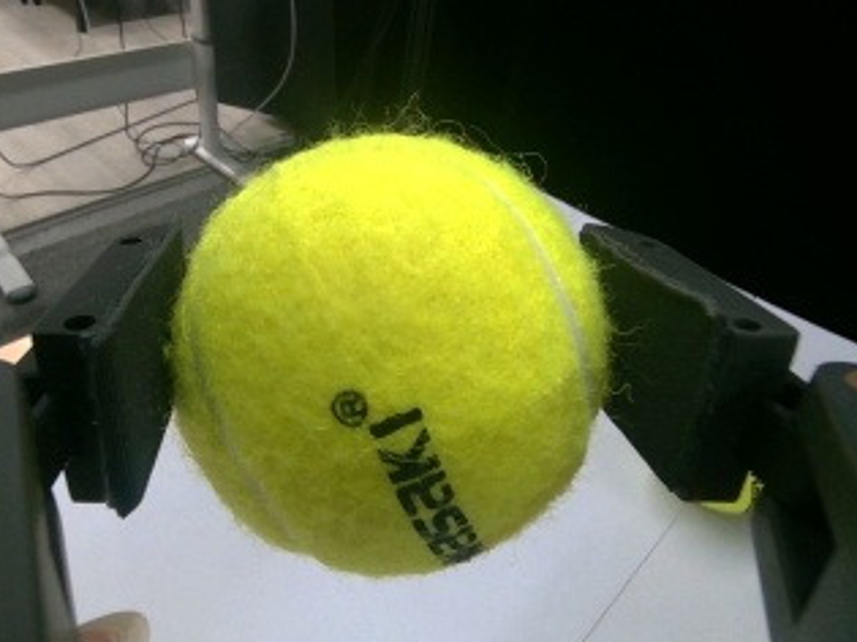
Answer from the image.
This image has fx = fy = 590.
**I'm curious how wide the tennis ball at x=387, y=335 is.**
Probably around 6.6 centimetres.

